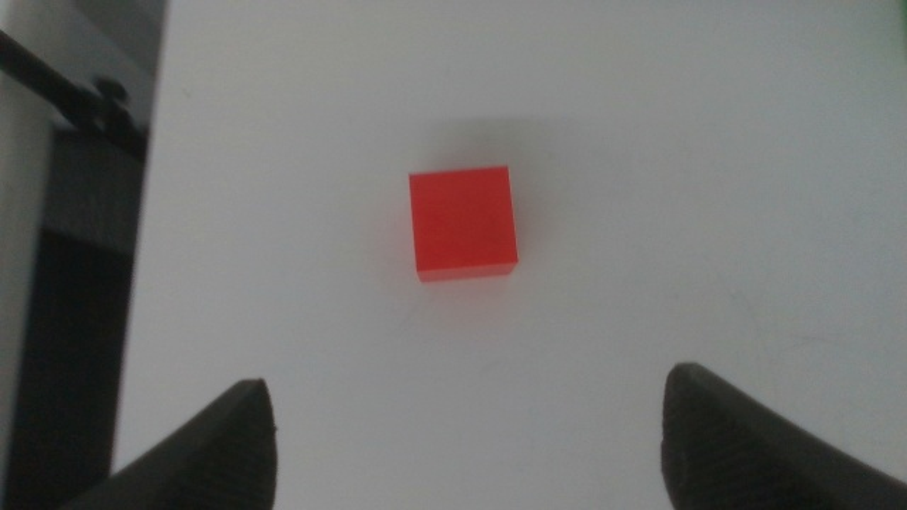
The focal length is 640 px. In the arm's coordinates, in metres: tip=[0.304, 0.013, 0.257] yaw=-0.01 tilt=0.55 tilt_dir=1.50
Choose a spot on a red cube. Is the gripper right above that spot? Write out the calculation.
Red cube: pixel (464, 233)
Where the gripper would land: (453, 393)
Gap right in the image ≈ 0.006 m
Gap up in the image ≈ 0.076 m
Image right, in the arm's axes = (cos(yaw), sin(yaw)) = (cos(-0.01), sin(-0.01)) = (1.000, -0.010)
Image up, in the arm's axes = (-sin(yaw), cos(yaw)) = (0.010, 1.000)
Move = gap right * image right + gap up * image up = 0.006 * (1.000, -0.010) + 0.076 * (0.010, 1.000) = (0.007, 0.076) m
New position = tip + move = (0.304, 0.013) + (0.007, 0.076) = (0.311, 0.089) m
Distance to move = sqrt(0.007^2 + 0.076^2) = 0.076 m
Lined up (within 0.02 m)? 0.076 >= 0.02, so no
